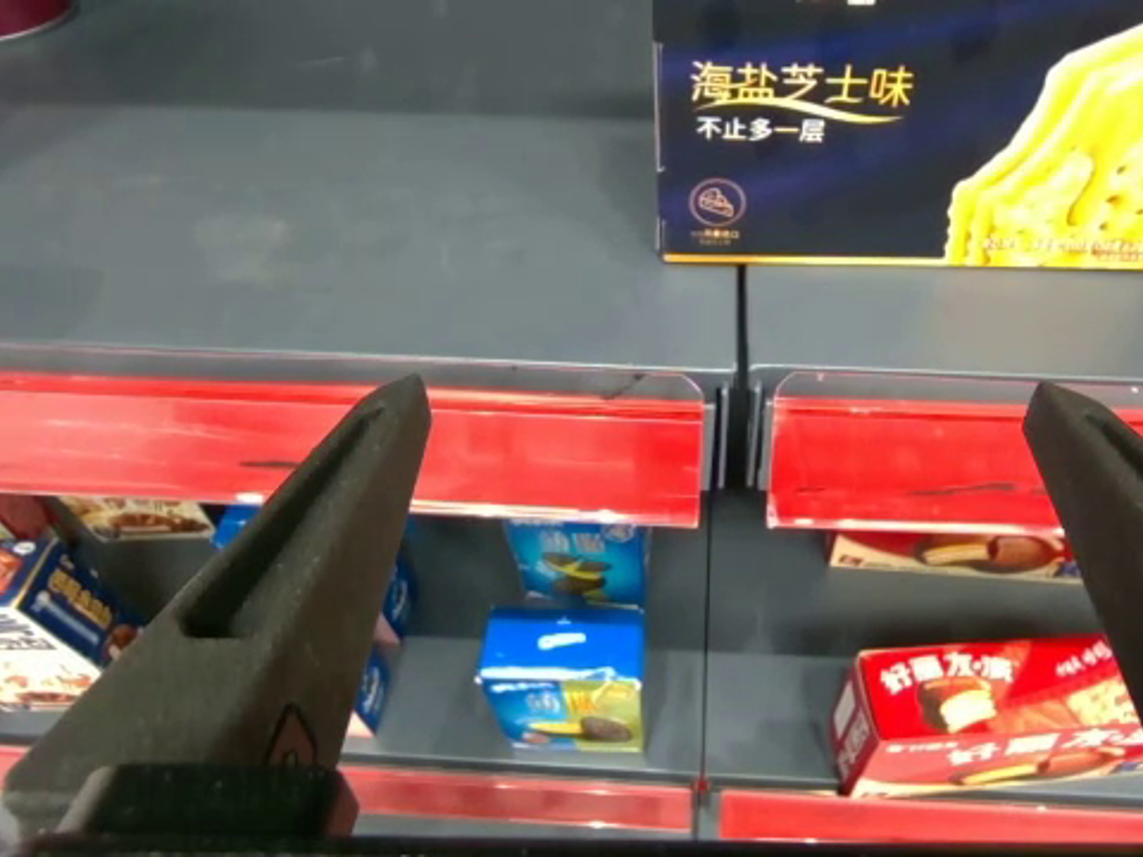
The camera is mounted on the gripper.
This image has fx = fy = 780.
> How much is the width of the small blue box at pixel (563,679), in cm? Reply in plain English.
Edge to edge, the small blue box at pixel (563,679) spans 9.7 cm.
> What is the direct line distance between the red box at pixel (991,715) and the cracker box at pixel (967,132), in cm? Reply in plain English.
A straight line from the red box at pixel (991,715) to the cracker box at pixel (967,132) would be 36.7 cm long.
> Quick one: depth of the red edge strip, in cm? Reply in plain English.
The distance from the camera to the red edge strip is 24.0 cm.
